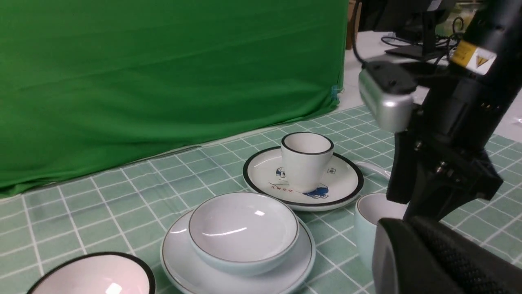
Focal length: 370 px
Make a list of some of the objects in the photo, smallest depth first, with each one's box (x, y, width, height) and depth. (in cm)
1. white bowl: [28, 252, 127, 42]; 36.5 cm
2. white plate with black rim: [160, 211, 156, 83]; 41.1 cm
3. white bowl: [188, 192, 111, 84]; 44.5 cm
4. green cloth: [0, 0, 348, 197]; 55.9 cm
5. white plate with black rim: [243, 147, 121, 65]; 60.9 cm
6. black monitor stand: [385, 11, 62, 51]; 153.0 cm

